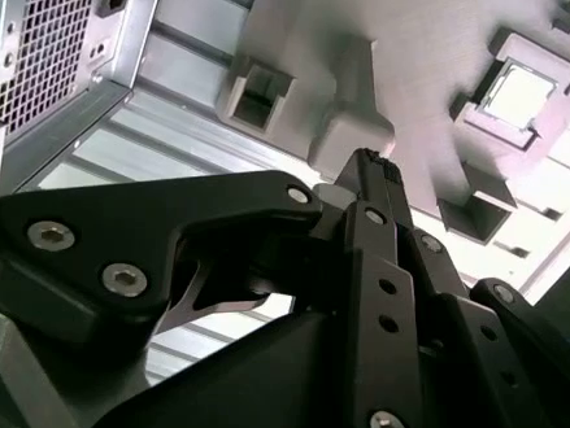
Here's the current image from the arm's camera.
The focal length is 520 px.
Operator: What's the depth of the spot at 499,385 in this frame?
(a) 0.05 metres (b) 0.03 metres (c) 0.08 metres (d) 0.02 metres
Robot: (c)
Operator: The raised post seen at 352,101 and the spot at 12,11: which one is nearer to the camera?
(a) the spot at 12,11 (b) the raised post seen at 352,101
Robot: (a)
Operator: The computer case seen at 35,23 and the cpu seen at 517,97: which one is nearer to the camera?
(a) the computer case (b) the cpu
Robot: (a)
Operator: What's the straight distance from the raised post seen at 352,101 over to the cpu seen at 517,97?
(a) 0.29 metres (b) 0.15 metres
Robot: (b)
